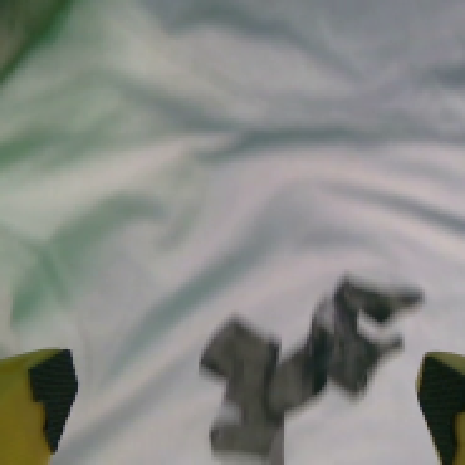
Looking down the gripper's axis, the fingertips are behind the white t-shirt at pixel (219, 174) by 0.117 m.
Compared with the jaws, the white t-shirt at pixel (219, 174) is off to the left.
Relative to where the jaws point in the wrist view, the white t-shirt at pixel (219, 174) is 0.011 m up.
